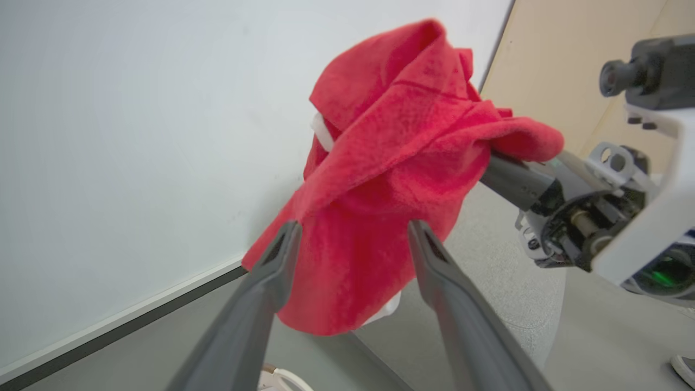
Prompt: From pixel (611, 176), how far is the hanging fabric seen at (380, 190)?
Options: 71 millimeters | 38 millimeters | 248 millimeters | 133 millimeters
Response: 133 millimeters

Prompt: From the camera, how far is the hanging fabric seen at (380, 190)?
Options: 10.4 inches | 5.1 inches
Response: 5.1 inches

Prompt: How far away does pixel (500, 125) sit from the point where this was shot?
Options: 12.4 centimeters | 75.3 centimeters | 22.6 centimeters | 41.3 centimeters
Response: 12.4 centimeters

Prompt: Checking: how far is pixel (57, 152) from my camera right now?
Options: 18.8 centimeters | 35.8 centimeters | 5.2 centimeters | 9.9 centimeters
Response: 35.8 centimeters

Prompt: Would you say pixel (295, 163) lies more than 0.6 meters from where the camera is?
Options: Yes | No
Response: Yes

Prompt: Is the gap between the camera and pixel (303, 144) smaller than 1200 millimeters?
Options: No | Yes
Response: Yes

